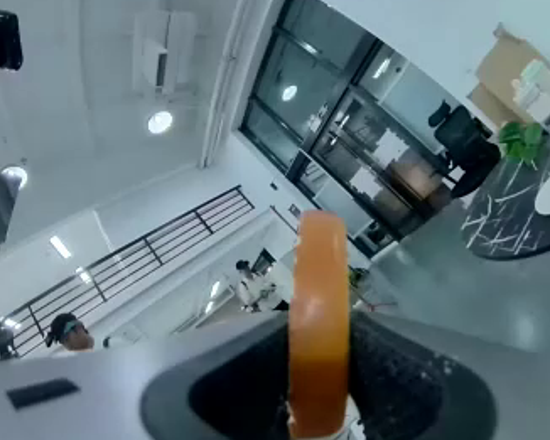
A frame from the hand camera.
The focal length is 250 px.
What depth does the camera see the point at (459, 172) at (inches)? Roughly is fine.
It's 91 in away.
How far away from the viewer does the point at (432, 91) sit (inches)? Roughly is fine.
The camera is 113 in from the point at (432, 91).
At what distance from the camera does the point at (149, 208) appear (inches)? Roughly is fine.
Its depth is about 218 in.
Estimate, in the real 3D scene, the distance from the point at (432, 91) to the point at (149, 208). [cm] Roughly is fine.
approx 588 cm
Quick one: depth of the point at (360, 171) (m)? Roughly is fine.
Close to 4.34 m.
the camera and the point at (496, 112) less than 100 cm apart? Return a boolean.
False
